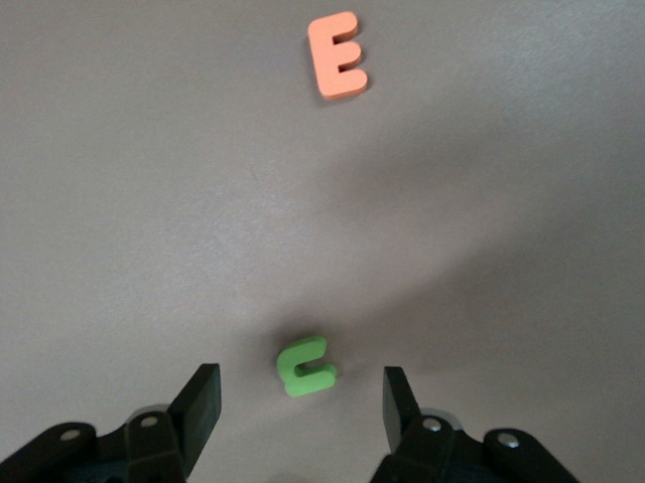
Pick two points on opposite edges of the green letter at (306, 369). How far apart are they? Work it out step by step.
Actual size ≈ 2.5 cm
Edge pixels: (296, 341), (314, 391)
Size in the image = √((314 - 296)² + (391 - 341)²) = 53 px
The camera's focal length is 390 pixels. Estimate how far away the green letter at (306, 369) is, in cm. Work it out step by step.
Distance = focal length · actual size / size in the image = 390 · 2.5 / 53 = 18.4 cm
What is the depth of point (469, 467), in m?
0.10
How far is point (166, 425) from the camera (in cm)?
11.0
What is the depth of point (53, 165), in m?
0.19
